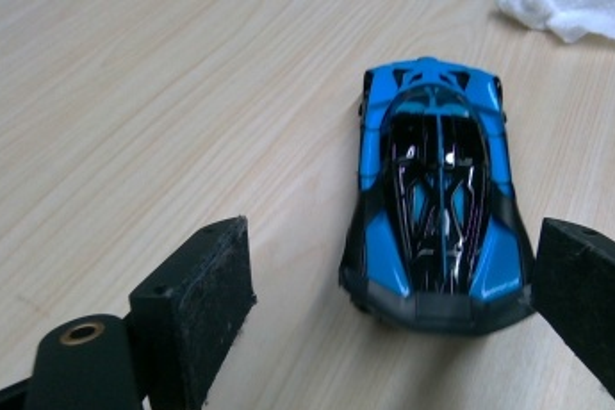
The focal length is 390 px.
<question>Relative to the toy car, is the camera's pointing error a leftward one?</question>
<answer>Yes.</answer>
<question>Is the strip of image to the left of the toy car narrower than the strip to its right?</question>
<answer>No.</answer>
